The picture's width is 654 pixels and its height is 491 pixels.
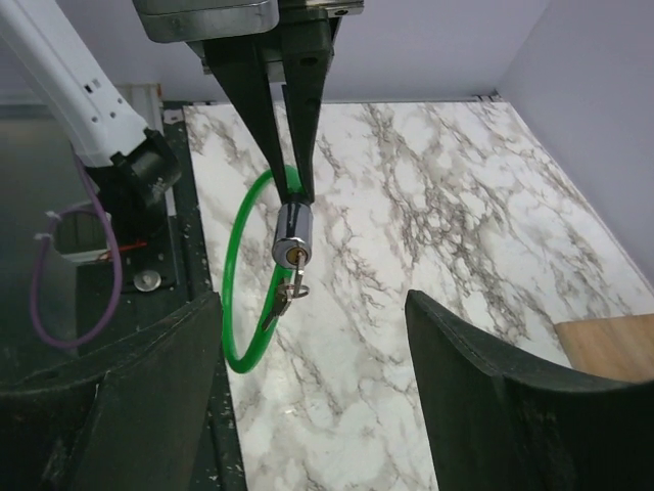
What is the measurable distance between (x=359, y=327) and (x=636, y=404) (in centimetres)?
49.0

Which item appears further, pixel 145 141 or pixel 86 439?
pixel 145 141

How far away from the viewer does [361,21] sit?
2.295 feet

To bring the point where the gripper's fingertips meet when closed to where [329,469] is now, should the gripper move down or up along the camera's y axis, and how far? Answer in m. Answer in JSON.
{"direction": "down", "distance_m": 0.218}

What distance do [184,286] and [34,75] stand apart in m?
0.266

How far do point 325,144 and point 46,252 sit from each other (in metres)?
0.442

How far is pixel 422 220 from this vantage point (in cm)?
65.2

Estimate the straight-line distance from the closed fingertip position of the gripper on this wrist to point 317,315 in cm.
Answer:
37.9

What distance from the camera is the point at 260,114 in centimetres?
20.5

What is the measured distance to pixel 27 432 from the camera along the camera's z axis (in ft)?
0.177

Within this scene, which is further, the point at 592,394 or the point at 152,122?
the point at 152,122

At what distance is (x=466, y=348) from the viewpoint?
0.295 ft

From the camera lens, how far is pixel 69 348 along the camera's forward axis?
433 millimetres

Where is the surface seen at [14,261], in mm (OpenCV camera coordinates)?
(-374, 16, 471)

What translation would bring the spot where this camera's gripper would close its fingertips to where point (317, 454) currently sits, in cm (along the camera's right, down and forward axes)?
(-0.7, 20.5, 28.4)

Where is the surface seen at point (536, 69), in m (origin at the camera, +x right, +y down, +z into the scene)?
(0.439, -0.378, 0.841)

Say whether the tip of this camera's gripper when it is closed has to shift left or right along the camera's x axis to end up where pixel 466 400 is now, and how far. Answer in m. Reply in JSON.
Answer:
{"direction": "right", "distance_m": 0.036}

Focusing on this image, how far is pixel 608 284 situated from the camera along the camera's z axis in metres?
0.665

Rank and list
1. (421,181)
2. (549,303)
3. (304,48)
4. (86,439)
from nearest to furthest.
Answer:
(86,439) < (304,48) < (549,303) < (421,181)

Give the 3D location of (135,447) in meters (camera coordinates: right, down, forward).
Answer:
(-0.041, 0.042, 0.083)

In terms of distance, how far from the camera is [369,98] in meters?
0.851

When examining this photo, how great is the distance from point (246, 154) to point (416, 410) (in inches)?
17.75

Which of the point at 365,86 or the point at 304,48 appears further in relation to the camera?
the point at 365,86

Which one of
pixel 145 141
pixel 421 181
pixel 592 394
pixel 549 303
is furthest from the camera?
pixel 421 181

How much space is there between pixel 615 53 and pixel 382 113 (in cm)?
41.4

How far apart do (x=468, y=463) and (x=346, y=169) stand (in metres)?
0.619

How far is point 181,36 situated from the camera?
0.397 ft
